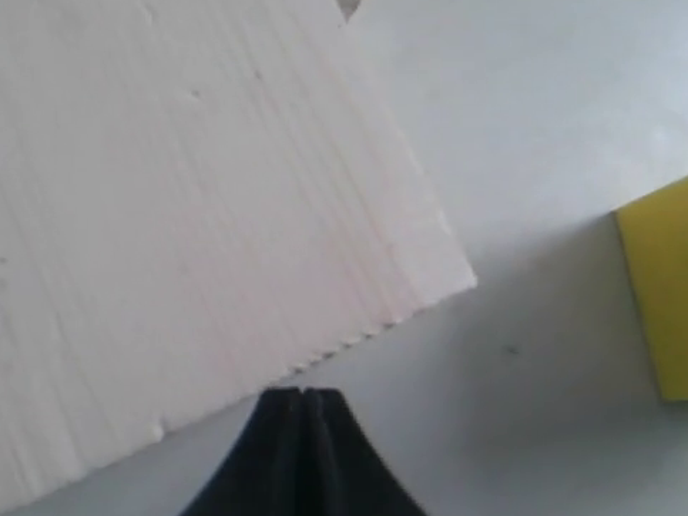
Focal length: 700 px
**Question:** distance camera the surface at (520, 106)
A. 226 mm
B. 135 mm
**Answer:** A

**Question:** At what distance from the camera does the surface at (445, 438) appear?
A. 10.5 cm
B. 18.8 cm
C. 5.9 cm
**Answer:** B

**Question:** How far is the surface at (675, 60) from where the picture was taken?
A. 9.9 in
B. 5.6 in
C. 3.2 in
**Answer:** A

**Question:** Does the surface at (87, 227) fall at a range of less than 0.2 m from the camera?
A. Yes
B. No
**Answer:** A

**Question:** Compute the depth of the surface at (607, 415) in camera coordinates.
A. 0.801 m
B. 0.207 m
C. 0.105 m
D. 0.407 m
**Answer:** B

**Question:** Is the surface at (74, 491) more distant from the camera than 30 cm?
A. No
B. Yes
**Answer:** A

